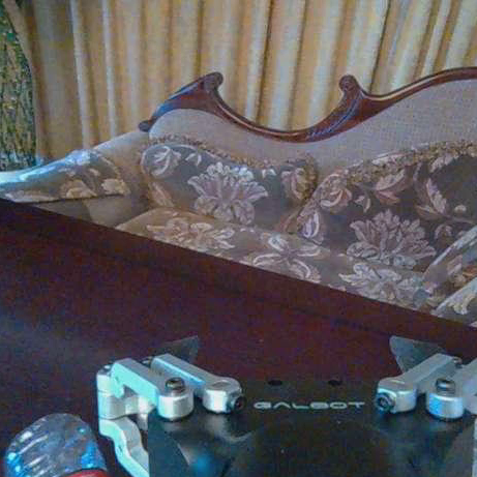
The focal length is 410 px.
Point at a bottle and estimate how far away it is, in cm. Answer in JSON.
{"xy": [54, 459], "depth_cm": 29.2}
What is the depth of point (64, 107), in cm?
250.8
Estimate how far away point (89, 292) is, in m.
0.55
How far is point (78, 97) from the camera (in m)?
2.42
